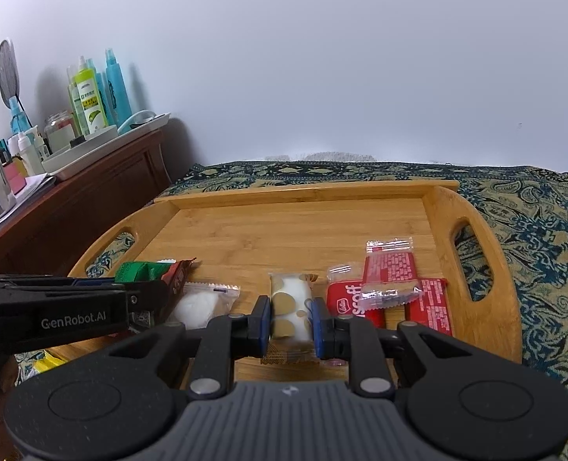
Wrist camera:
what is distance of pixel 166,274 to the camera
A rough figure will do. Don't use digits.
nine inches
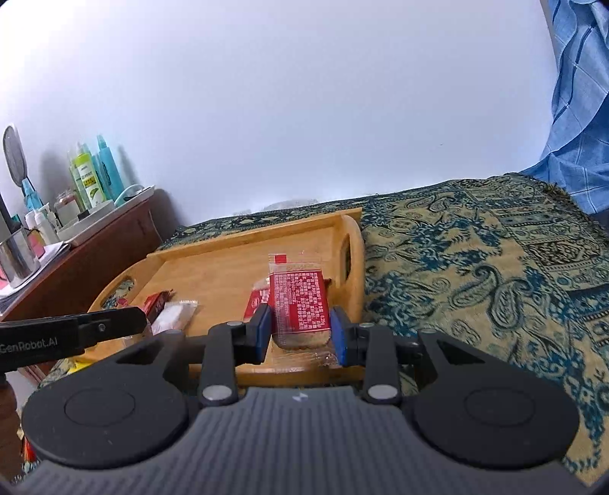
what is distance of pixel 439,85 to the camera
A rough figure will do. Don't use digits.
eighteen inches
